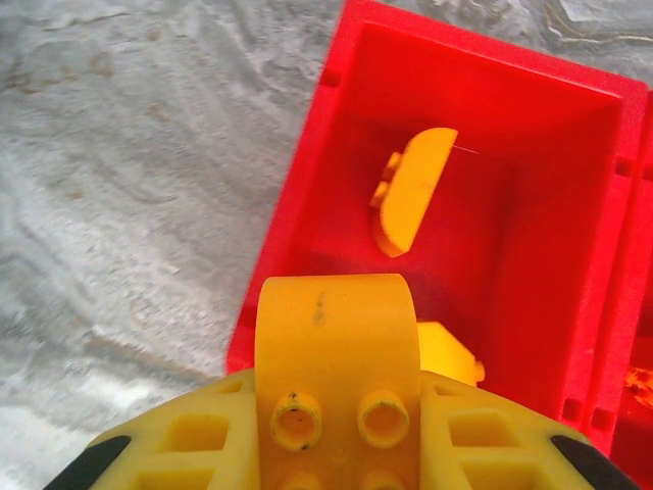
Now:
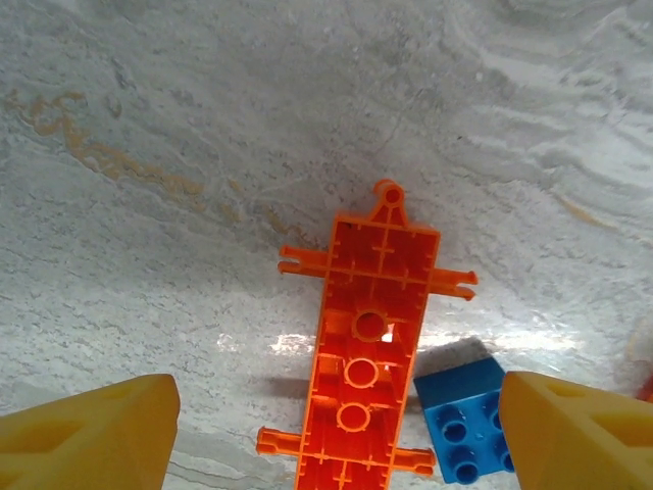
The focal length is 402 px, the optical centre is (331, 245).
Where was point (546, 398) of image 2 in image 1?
on the gripper
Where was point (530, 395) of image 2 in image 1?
on the gripper
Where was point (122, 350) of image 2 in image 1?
out of view
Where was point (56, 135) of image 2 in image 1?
out of view
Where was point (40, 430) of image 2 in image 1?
on the gripper
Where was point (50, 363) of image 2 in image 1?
out of view
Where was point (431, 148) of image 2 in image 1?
out of view
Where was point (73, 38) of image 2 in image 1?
out of view
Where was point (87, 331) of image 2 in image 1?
out of view
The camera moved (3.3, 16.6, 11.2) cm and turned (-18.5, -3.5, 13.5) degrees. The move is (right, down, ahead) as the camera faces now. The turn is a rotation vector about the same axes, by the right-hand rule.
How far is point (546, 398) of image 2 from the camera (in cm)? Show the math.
Match in image 1: it moves with the camera, so can't triangulate
Estimated depth ≈ 7.4 cm
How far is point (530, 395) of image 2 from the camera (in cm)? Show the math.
Match in image 1: it moves with the camera, so can't triangulate
Estimated depth ≈ 7.9 cm
